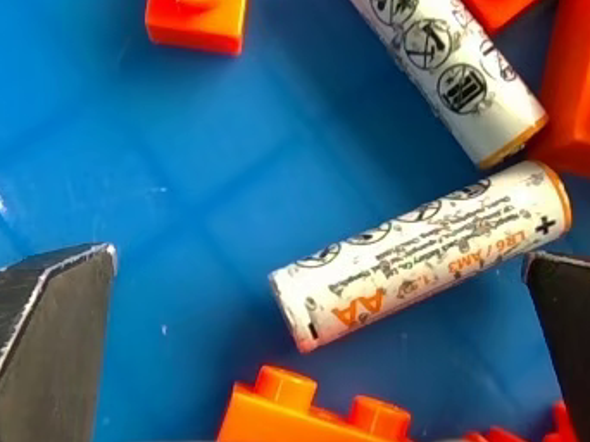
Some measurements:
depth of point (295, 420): 10 cm
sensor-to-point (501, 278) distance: 12 cm
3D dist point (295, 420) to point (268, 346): 2 cm
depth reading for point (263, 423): 10 cm
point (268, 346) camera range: 12 cm
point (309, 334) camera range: 11 cm
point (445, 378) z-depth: 12 cm
